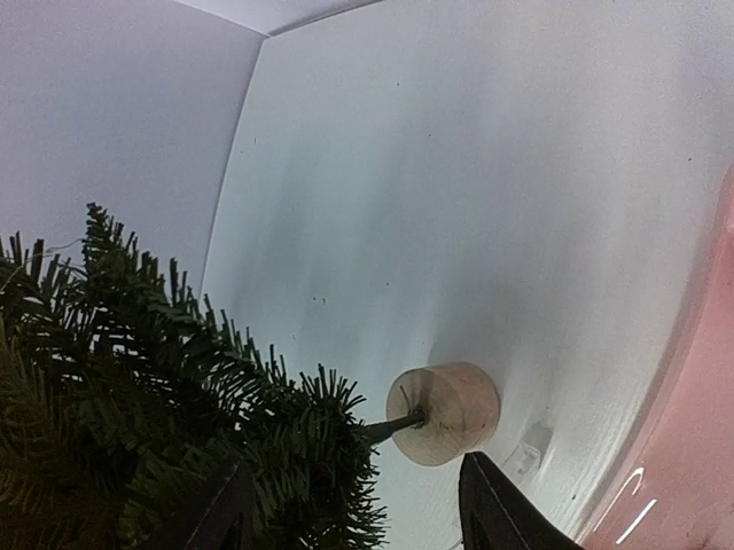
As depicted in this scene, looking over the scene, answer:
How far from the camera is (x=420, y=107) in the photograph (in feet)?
1.15

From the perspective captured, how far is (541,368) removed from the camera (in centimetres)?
25.5

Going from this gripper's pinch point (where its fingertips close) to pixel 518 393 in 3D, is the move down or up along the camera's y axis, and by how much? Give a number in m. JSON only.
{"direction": "down", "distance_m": 0.035}

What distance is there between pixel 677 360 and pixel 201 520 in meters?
0.26

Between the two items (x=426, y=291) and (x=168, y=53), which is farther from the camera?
(x=168, y=53)

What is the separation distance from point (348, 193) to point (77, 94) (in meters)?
0.47

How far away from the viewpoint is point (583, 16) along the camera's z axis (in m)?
0.23

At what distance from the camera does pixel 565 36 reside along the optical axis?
24.2 cm

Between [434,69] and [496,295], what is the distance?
0.729 feet

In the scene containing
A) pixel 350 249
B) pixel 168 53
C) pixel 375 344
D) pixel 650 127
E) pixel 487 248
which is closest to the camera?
pixel 650 127

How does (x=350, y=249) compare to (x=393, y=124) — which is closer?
(x=393, y=124)

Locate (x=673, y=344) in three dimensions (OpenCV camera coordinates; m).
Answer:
(0.195, 0.043, 0.188)

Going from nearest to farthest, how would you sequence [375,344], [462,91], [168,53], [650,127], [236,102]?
[650,127] < [462,91] < [375,344] < [168,53] < [236,102]

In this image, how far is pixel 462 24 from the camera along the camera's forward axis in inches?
12.42

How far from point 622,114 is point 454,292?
0.626 ft

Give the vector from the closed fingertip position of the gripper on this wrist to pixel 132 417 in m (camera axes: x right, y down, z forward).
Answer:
(-0.103, 0.013, 0.060)

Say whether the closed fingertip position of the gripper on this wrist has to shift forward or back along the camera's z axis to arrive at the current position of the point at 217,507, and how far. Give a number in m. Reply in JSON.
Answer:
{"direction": "back", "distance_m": 0.024}

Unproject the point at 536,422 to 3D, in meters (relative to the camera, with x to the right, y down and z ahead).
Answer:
(0.128, 0.106, 0.252)

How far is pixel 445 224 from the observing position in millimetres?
325

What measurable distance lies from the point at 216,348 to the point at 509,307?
205 mm

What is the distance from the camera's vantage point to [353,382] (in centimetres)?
39.3

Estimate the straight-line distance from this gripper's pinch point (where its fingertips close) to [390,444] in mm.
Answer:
281

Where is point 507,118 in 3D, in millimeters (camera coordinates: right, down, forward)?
(119, -126, 284)

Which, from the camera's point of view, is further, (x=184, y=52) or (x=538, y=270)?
(x=184, y=52)

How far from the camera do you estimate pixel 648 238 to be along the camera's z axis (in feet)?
0.67

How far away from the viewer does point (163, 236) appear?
63.2 cm

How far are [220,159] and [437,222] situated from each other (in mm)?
483
